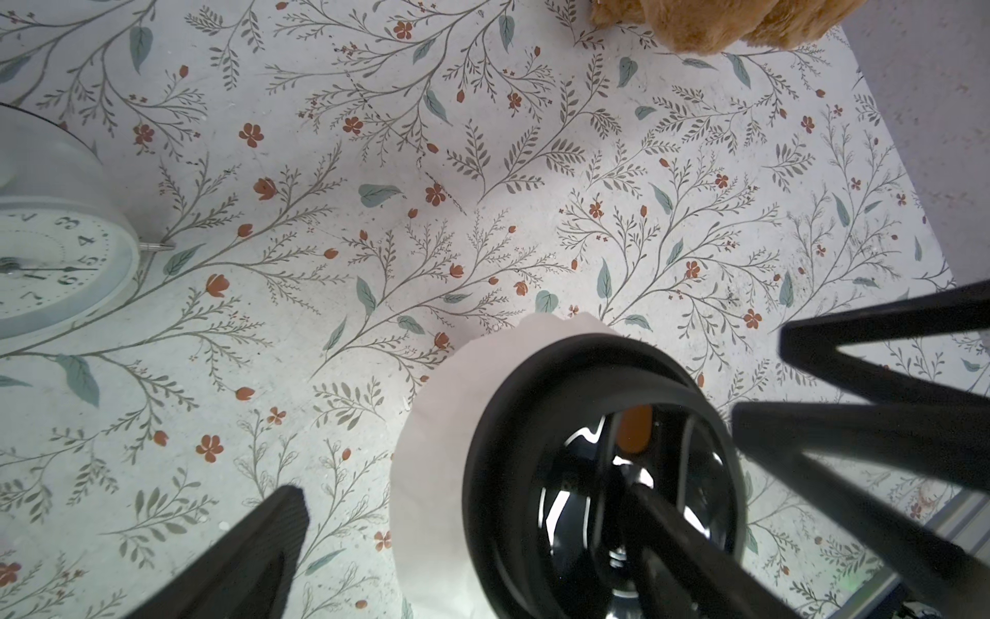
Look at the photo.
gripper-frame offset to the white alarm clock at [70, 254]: 22.2 cm to the left; 2.6 cm up; 12.1 cm forward.
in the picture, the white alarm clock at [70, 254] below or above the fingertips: Above.
